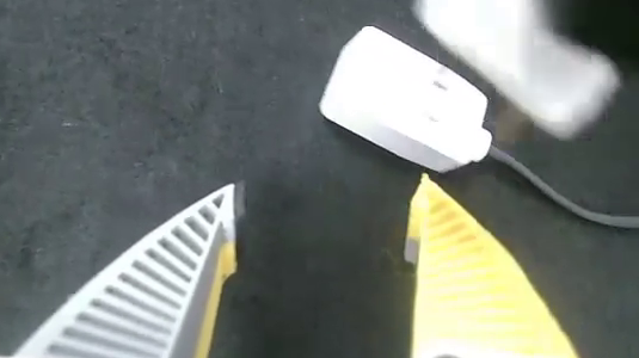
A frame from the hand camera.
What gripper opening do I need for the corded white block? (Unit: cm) 3.3 cm
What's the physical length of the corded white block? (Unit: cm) 5.8 cm
